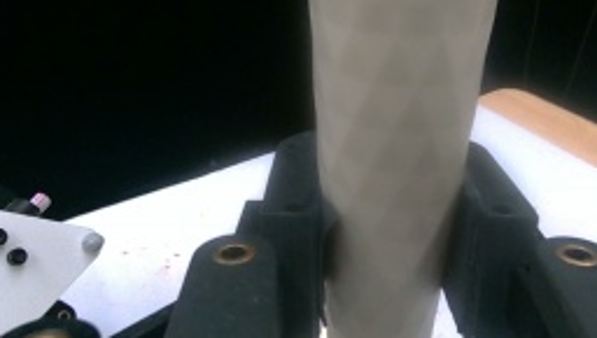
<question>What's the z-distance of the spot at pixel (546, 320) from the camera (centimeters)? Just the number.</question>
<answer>6.4</answer>
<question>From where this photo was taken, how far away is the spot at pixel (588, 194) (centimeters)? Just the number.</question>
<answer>35.4</answer>
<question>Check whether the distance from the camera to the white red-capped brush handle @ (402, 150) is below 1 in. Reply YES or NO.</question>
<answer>NO</answer>
